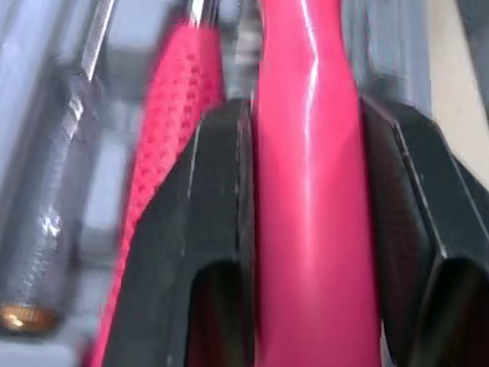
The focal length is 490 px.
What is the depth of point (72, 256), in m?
0.126
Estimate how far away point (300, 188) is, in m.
0.076
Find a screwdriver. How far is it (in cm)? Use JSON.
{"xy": [319, 324], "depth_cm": 7.0}
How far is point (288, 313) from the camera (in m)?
0.070
